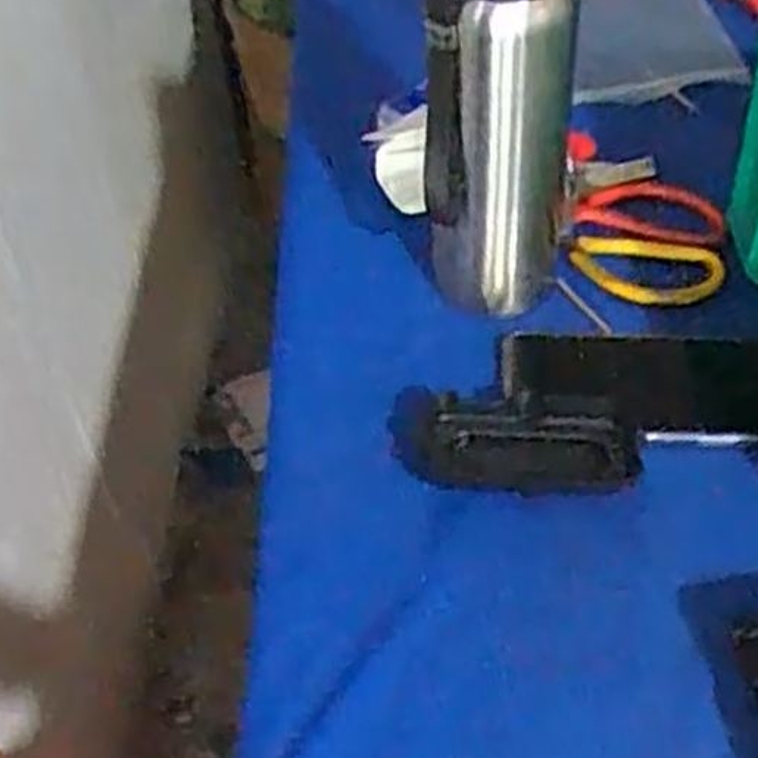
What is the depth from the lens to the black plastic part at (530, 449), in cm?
58.3
